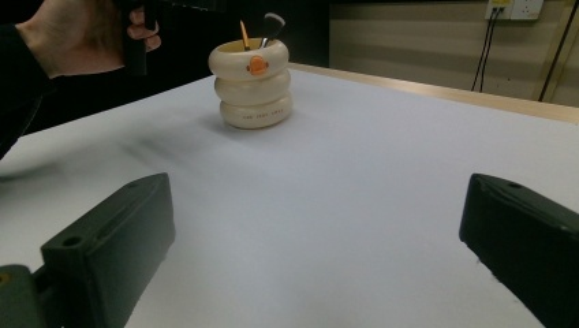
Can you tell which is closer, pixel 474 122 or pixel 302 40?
pixel 474 122

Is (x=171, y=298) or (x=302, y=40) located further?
(x=302, y=40)

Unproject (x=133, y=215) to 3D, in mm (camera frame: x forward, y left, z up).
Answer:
(67, 35, -12)

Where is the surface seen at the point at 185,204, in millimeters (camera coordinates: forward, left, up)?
(277, 97, -38)

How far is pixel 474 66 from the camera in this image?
4.173 ft

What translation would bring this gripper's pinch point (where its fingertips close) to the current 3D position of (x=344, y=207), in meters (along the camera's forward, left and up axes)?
(0.137, -0.038, -0.028)

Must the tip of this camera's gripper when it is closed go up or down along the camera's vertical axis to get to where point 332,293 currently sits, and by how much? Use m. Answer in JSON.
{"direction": "down", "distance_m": 0.073}

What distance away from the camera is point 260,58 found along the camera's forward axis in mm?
339

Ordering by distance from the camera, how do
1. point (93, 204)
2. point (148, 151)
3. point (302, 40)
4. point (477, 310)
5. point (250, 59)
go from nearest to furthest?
1. point (477, 310)
2. point (93, 204)
3. point (250, 59)
4. point (148, 151)
5. point (302, 40)

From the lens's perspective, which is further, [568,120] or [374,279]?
[568,120]

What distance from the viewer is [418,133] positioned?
33.7 cm

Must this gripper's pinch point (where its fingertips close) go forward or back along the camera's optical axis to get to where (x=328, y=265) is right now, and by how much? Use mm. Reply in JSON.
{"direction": "forward", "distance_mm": 90}

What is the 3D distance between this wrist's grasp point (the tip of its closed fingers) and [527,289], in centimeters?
6.7

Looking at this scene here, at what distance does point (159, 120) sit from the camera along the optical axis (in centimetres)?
45.7

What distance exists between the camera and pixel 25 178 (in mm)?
353

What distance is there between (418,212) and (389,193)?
0.099 feet

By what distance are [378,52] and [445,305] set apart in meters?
1.553

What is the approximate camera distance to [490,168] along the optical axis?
270 mm

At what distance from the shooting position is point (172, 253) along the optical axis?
22.7cm

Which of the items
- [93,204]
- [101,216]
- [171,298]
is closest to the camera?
[101,216]

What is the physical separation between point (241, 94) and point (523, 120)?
0.329 m

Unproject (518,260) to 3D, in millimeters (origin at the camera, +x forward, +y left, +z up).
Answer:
(69, -54, -23)

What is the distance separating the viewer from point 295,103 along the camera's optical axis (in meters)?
0.453

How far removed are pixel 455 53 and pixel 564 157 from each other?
48.63 inches

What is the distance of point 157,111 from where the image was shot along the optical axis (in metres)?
0.492

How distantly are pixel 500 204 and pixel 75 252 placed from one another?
91 millimetres

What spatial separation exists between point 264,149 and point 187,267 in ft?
0.543
